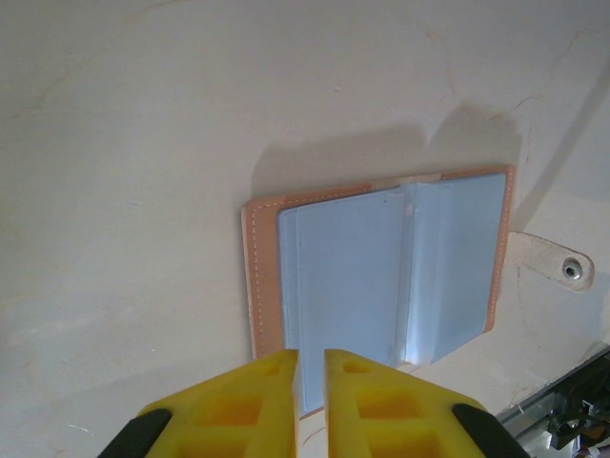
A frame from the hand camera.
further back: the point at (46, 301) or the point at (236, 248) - The point at (236, 248).
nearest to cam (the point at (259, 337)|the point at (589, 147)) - The point at (259, 337).
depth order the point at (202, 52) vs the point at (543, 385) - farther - The point at (543, 385).
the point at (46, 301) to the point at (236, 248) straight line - 0.06 m.
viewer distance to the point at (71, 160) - 0.11 m.
